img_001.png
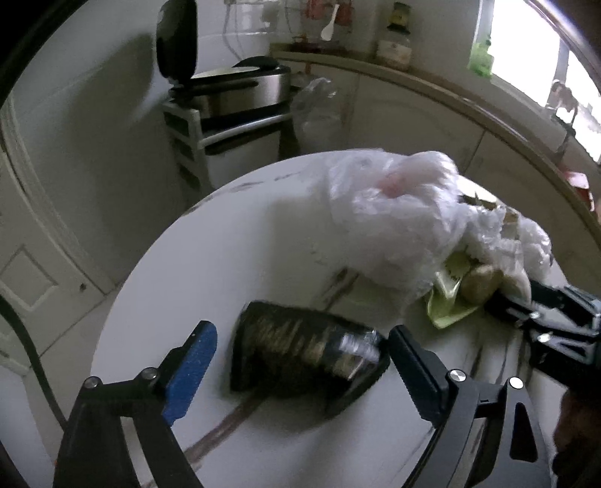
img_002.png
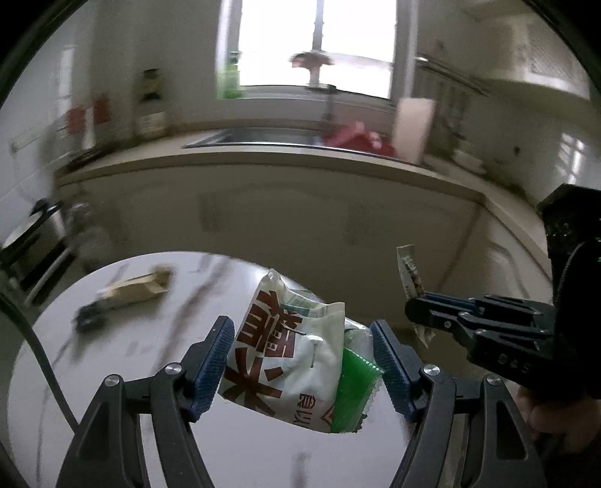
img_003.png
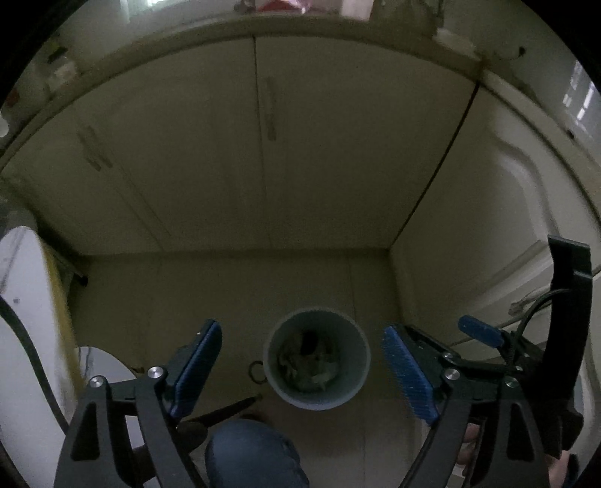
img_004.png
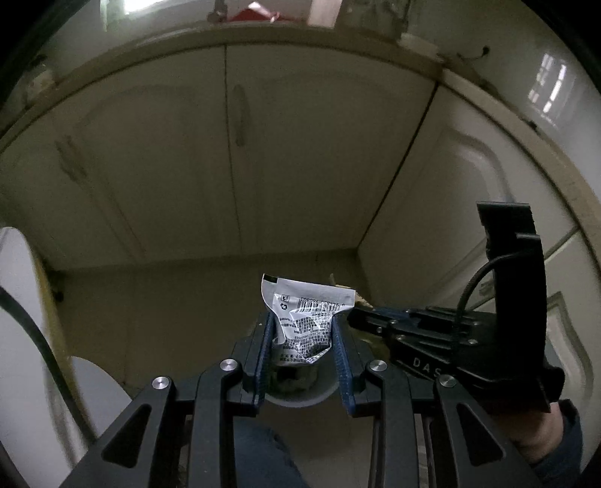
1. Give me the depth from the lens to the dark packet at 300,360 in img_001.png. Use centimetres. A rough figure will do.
10 cm
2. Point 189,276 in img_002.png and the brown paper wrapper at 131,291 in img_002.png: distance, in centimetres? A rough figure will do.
10 cm
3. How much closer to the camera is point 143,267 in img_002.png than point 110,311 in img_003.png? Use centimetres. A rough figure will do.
38 cm
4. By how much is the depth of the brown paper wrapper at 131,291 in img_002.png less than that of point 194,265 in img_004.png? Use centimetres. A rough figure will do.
56 cm
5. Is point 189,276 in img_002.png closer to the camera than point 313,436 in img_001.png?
no
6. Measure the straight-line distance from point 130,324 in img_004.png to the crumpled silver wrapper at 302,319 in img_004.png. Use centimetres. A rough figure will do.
88 cm
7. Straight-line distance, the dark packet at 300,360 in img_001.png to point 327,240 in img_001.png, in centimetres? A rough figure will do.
10 cm
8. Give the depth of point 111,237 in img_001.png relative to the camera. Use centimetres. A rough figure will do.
71 cm
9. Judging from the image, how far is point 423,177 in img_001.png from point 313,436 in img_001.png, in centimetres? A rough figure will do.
18 cm
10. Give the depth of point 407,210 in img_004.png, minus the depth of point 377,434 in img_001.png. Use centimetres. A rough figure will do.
52 cm
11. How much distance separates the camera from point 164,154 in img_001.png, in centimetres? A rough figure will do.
71 cm
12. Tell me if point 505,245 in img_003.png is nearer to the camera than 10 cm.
no
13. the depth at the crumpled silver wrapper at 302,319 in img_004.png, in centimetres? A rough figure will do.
13 cm
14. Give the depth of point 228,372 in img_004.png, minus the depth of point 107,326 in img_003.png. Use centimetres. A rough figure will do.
-63 cm
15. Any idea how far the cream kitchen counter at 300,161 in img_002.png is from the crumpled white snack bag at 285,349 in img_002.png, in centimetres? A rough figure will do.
63 cm
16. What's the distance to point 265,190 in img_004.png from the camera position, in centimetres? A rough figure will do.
61 cm
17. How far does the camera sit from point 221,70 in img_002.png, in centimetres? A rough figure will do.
87 cm
